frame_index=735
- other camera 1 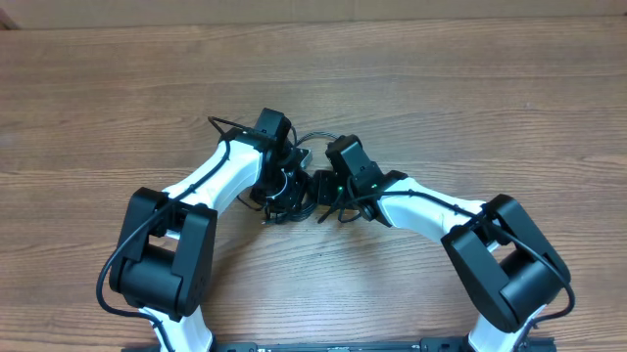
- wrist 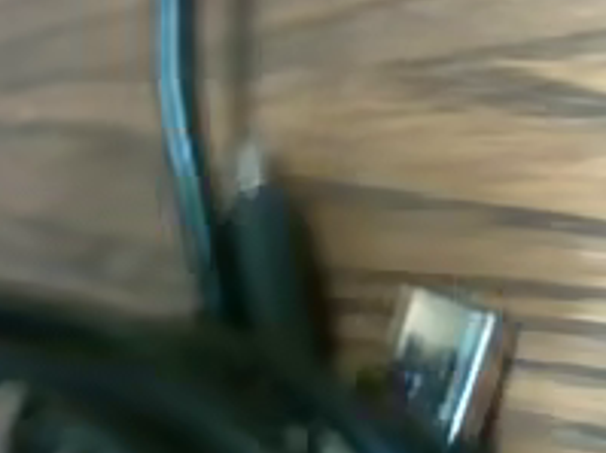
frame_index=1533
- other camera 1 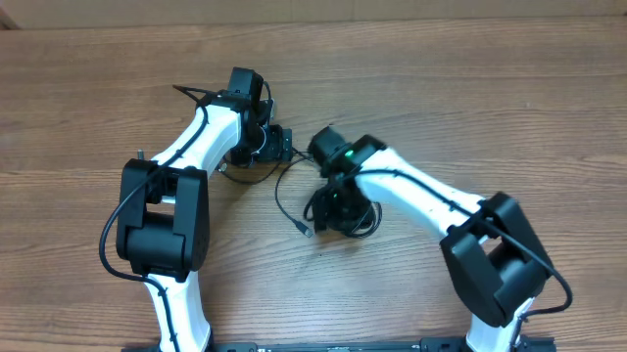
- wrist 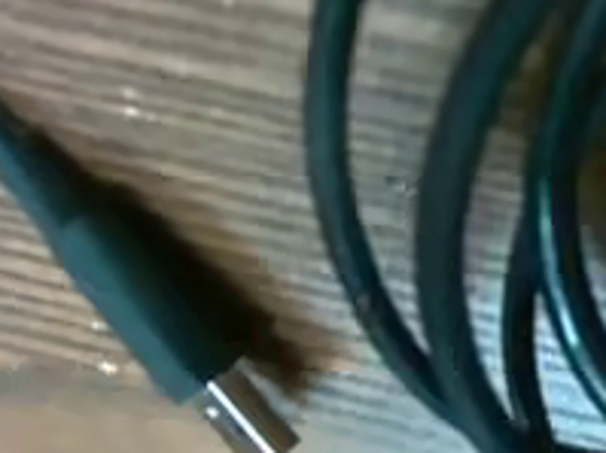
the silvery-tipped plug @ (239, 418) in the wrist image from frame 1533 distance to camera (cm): 12.9
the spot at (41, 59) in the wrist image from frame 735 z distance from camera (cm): 16.5
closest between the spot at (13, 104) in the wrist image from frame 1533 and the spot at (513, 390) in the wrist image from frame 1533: spot at (513, 390) in the wrist image from frame 1533
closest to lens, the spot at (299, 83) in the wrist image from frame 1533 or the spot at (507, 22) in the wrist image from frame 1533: spot at (507, 22) in the wrist image from frame 1533
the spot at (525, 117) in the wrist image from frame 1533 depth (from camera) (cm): 10.3
